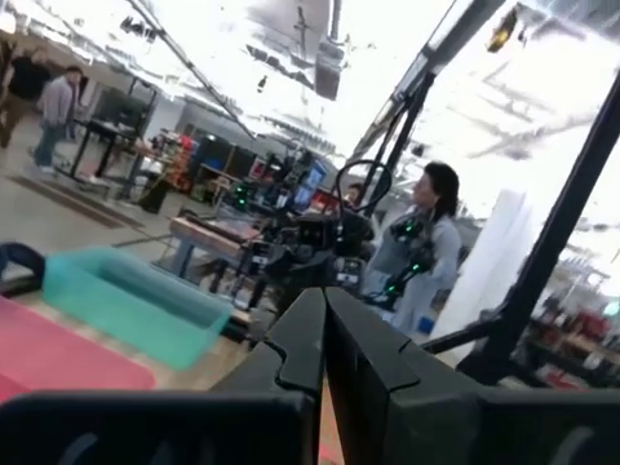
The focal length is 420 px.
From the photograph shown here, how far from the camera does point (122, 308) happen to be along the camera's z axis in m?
0.565

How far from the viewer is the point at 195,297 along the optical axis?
762 mm

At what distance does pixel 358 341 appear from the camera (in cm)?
7.7

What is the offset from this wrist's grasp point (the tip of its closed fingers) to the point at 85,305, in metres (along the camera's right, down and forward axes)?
(-0.318, 0.082, 0.458)

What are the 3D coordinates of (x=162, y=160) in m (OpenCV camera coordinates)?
(-1.887, -0.912, 5.258)

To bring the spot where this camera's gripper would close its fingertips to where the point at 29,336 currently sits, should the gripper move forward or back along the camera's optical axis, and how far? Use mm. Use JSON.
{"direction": "forward", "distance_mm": 293}

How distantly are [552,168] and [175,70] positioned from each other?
4456mm

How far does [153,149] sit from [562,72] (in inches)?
173.49

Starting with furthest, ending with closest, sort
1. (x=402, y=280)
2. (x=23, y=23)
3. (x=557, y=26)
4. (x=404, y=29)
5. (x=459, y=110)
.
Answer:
1. (x=23, y=23)
2. (x=459, y=110)
3. (x=404, y=29)
4. (x=557, y=26)
5. (x=402, y=280)

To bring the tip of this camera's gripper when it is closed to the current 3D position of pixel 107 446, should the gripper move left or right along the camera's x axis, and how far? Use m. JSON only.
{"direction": "left", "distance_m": 0.023}

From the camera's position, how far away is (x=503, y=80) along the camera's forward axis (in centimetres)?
362.6

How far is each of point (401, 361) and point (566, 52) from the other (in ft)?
12.245

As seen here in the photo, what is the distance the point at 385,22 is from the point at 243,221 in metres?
2.202

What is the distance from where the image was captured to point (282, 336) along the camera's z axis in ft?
0.250

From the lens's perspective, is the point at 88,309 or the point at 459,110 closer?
the point at 88,309

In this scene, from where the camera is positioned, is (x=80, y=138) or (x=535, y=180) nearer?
(x=535, y=180)

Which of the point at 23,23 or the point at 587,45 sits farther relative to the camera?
the point at 23,23

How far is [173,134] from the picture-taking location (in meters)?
5.239

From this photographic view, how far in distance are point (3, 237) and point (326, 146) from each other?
343.2 cm

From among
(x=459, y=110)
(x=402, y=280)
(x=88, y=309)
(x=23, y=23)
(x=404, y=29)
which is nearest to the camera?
(x=88, y=309)

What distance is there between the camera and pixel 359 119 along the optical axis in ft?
16.008

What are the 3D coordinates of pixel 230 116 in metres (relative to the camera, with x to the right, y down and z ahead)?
(-0.997, -1.443, 5.205)

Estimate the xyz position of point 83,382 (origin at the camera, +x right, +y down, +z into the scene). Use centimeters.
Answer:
(-22.4, 14.9, 40.1)

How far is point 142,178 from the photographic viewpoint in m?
5.301

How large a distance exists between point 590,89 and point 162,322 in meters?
3.911

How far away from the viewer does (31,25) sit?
4.850m

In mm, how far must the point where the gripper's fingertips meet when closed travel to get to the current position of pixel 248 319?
753
